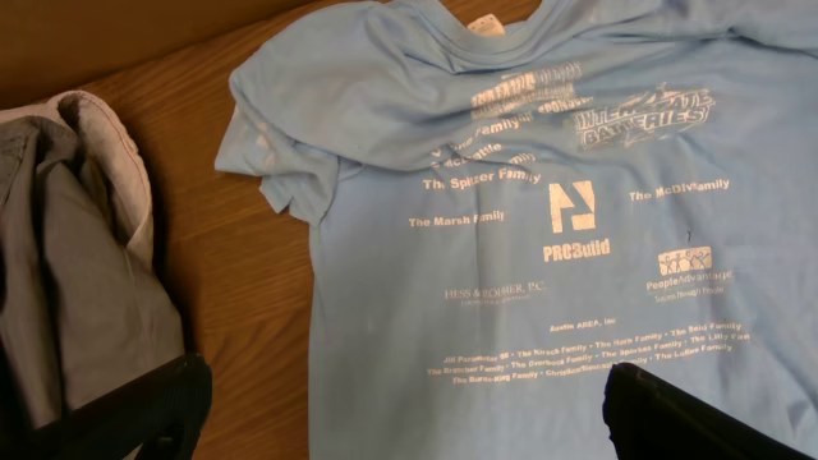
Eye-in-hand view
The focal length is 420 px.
**Question:** From the camera's view, to which side is the gripper displaced from the white tag at (487, 26), right or left?
**Answer:** left

**Question:** Would moving the gripper right in the camera's view bring it closer to the white tag at (487, 26)?
**Answer:** yes

